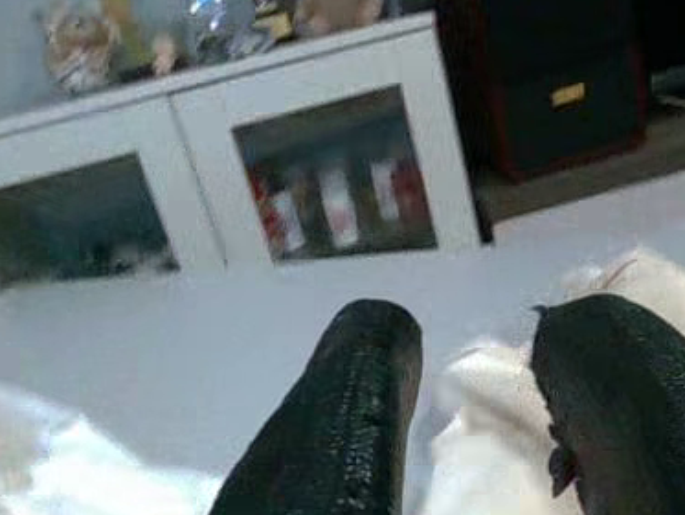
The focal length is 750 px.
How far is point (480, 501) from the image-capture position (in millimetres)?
278

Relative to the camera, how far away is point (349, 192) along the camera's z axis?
115.5cm

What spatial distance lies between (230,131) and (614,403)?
1022 millimetres

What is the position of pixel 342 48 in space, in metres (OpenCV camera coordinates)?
(0.001, -0.289, 1.037)

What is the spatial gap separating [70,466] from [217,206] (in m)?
0.753

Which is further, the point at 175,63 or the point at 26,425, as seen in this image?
the point at 175,63

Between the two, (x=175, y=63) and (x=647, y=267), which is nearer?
(x=647, y=267)

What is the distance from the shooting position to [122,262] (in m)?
1.147

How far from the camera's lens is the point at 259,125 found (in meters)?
1.079

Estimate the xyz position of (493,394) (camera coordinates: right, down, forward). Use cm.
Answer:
(7.0, 6.3, 33.9)

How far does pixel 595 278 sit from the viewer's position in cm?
36.4

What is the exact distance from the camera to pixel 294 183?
1137mm

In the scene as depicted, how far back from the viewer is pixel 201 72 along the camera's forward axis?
1039 millimetres

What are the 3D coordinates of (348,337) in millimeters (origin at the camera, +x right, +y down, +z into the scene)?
(1, 10, 90)

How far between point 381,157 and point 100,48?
21.55 inches

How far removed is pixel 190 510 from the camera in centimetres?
32.9

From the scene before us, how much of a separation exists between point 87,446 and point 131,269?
799mm

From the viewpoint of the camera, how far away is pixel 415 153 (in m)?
1.097

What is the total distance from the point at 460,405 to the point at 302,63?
30.08 inches

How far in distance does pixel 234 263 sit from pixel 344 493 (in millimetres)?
1071
